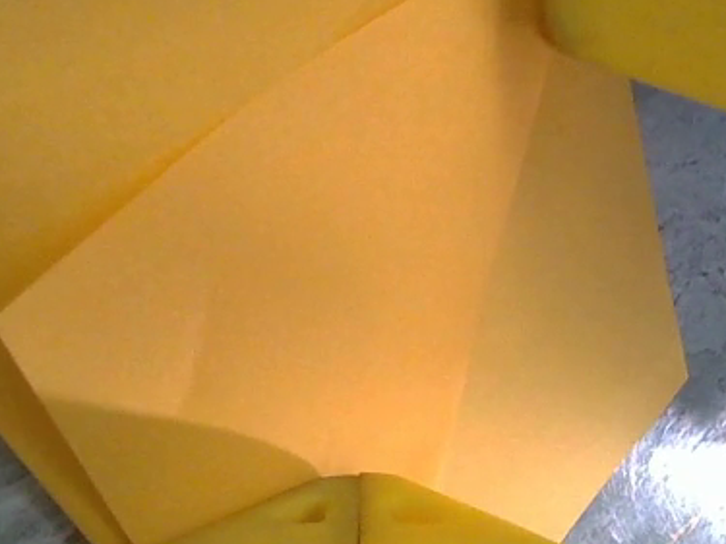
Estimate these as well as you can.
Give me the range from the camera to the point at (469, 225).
approx. 9.8 cm

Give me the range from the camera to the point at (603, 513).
approx. 14.1 cm

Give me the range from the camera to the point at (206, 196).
approx. 7.2 cm

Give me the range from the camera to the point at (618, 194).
approx. 12.0 cm

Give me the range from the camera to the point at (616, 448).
approx. 13.8 cm

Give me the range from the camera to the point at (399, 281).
approx. 9.2 cm

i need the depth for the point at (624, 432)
approx. 13.9 cm

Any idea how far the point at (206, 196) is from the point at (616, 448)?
approx. 9.7 cm

